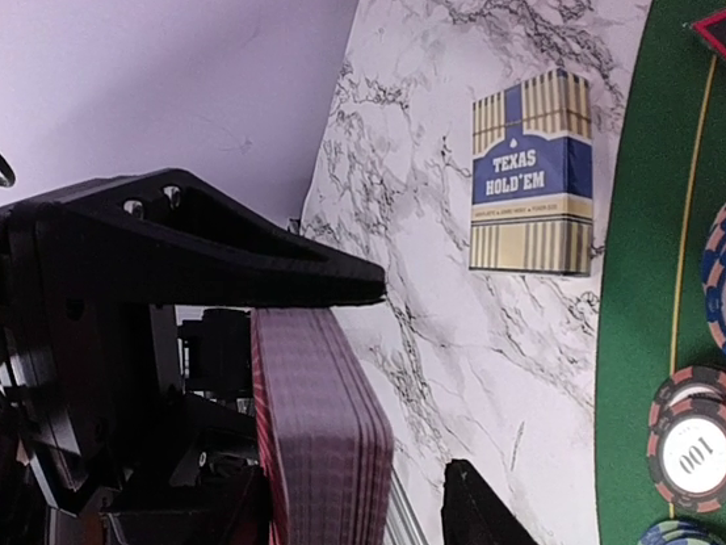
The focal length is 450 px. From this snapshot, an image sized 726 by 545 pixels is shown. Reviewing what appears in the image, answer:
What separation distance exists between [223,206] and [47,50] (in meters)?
0.468

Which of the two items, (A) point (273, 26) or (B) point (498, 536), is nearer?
(B) point (498, 536)

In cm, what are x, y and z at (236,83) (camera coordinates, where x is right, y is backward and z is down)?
(-14.8, -48.8, -22.2)

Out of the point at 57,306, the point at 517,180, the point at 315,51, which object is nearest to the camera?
the point at 57,306

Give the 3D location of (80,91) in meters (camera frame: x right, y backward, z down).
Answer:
(-0.329, -0.427, -0.209)

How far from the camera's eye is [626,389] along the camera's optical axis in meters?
0.155

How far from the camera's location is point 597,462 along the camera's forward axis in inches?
6.41

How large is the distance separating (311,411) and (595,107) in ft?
0.598

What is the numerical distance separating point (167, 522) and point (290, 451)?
8.4cm

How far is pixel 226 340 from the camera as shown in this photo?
40.2 centimetres

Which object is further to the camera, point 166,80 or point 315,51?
point 315,51

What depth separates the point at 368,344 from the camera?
0.379 metres

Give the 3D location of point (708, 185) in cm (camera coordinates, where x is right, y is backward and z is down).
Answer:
(12.2, -12.6, -2.9)

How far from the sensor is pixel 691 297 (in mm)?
132

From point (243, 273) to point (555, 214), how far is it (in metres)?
0.135

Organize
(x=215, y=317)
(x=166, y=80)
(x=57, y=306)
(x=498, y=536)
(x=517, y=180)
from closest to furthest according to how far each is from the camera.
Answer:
(x=498, y=536) → (x=57, y=306) → (x=517, y=180) → (x=215, y=317) → (x=166, y=80)

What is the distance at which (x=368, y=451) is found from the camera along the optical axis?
0.062 meters

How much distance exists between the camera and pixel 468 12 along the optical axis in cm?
25.9

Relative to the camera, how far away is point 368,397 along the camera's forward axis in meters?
0.070

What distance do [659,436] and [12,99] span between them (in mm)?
640

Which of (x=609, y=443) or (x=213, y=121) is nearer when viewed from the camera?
(x=609, y=443)

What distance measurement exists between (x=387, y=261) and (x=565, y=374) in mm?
189

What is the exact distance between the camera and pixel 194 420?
0.152 metres
